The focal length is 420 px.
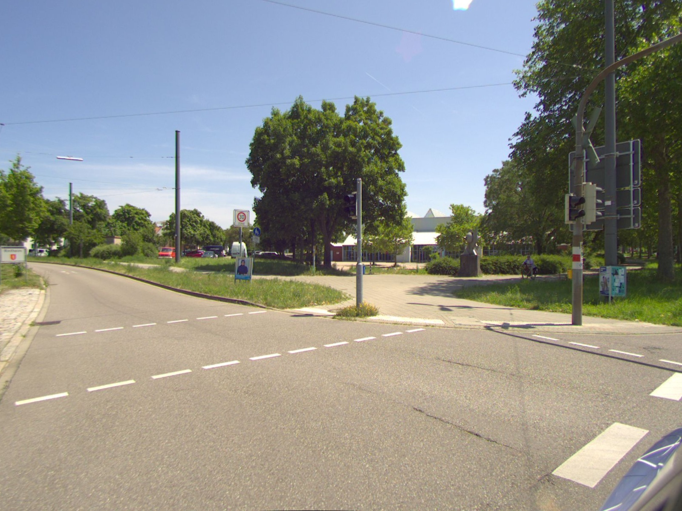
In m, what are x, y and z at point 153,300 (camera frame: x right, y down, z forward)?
(-5.96, 1.37, 13.08)

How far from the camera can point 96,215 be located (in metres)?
69.6

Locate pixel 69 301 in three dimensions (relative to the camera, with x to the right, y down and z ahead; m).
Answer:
(-8.62, 1.42, 12.88)

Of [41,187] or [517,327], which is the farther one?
[41,187]

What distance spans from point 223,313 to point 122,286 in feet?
34.3

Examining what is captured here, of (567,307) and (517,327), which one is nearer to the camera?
(517,327)

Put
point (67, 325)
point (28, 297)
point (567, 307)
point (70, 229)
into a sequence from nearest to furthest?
1. point (67, 325)
2. point (567, 307)
3. point (28, 297)
4. point (70, 229)

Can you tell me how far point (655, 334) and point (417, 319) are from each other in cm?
442

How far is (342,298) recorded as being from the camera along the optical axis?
13682mm

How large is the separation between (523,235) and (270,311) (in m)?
38.5

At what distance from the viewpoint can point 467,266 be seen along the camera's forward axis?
95.5ft

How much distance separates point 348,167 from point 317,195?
305cm

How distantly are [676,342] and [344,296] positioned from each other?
27.7 feet

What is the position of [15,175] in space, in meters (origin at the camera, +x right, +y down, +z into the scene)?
(-17.93, -4.24, 22.07)

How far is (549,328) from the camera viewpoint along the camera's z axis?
29.4 feet

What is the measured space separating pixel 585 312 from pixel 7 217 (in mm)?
26813

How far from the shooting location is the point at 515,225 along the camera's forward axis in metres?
44.1

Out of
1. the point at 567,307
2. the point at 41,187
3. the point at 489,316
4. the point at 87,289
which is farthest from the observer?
the point at 41,187

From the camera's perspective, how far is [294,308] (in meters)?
11.1

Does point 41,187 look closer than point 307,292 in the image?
No

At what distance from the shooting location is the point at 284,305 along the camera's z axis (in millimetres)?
11280

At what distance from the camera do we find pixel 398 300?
1365 centimetres

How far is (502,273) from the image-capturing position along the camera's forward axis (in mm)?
30493
